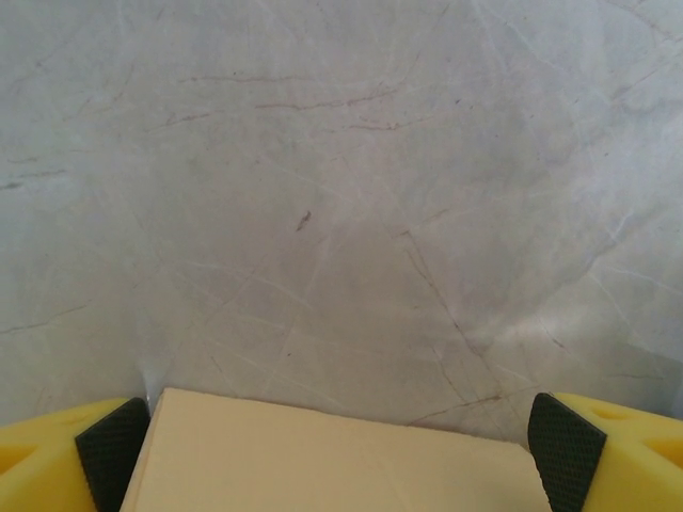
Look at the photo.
1. please estimate depth for the spot at pixel x=85, y=65
0.071 m
2. Let me know the depth of the spot at pixel x=169, y=163.
0.078 m
3. From the camera, how far is the spot at pixel x=167, y=131?
0.077 m
